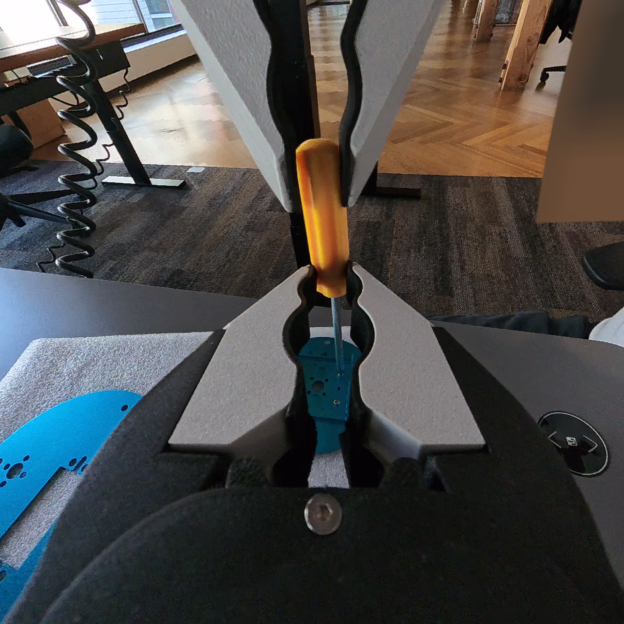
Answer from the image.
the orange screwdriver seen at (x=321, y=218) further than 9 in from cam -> no
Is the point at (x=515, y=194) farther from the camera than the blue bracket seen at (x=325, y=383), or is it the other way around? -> the point at (x=515, y=194)
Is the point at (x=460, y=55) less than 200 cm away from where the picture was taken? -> no
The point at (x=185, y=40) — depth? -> 437.2 cm
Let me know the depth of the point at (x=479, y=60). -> 336.3 cm
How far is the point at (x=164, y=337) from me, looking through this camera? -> 25.5 cm
